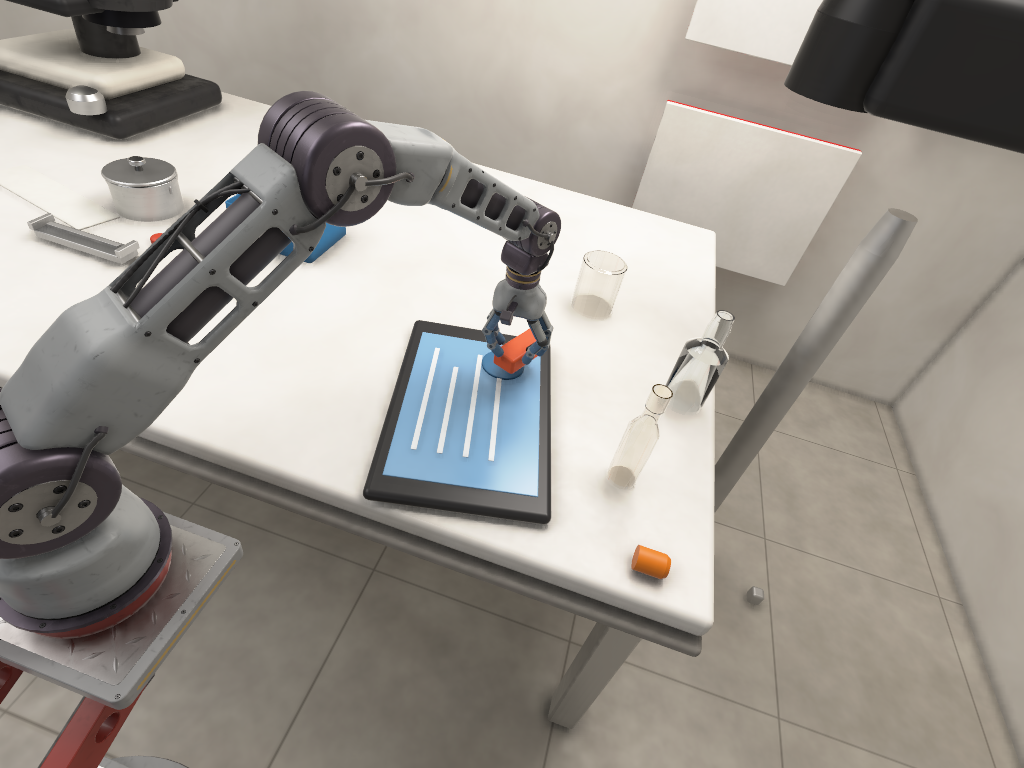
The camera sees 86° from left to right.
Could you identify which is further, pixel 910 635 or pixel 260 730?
pixel 910 635

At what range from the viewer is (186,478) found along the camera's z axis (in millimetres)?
1747

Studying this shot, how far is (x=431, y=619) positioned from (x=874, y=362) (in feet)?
7.460

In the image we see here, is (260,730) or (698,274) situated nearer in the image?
(260,730)

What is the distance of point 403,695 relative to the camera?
1.400 meters

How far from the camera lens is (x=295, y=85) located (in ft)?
8.186

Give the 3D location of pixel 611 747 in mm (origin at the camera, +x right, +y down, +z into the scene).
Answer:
(250, 915, 1393)

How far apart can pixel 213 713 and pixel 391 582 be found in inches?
20.00

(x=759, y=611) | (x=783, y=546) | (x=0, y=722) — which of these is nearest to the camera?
(x=0, y=722)

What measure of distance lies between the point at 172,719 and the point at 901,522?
2442 mm

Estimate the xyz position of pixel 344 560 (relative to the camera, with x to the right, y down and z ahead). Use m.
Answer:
(-0.495, 0.522, 1.636)

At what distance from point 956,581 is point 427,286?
208.6 cm

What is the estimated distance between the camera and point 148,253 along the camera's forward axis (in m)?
0.535

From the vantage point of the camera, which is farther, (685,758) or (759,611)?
(759,611)

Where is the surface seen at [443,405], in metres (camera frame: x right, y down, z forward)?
(-0.129, 0.040, 1.041)

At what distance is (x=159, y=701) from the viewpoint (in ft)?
4.281

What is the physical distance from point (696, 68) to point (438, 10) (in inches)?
39.92

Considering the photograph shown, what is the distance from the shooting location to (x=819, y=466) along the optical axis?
7.459ft

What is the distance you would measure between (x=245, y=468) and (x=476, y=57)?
1966mm

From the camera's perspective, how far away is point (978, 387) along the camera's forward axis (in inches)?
84.21

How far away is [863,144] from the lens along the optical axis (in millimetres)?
2038

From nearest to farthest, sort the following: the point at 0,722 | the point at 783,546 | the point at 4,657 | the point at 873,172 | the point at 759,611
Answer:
1. the point at 4,657
2. the point at 0,722
3. the point at 759,611
4. the point at 783,546
5. the point at 873,172

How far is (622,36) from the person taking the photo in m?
2.037
